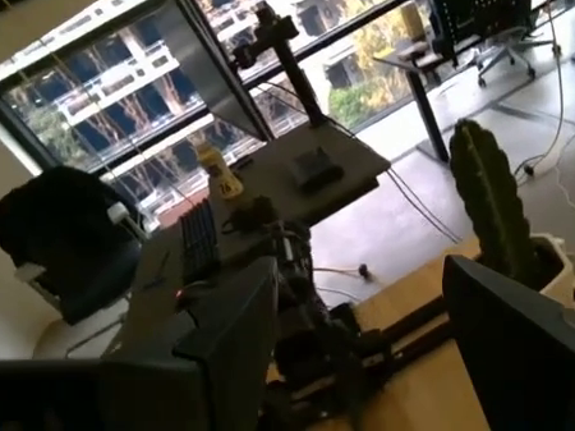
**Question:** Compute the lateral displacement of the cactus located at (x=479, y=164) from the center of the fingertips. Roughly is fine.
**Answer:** 7 inches right

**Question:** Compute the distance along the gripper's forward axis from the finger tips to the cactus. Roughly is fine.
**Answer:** 15 inches

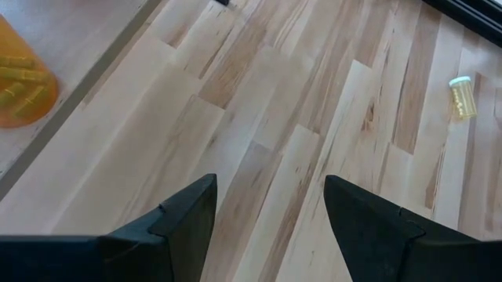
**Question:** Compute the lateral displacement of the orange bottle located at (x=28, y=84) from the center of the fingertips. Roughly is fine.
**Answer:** 5 inches left

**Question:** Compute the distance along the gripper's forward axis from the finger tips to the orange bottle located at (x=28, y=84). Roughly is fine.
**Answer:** 1 inch

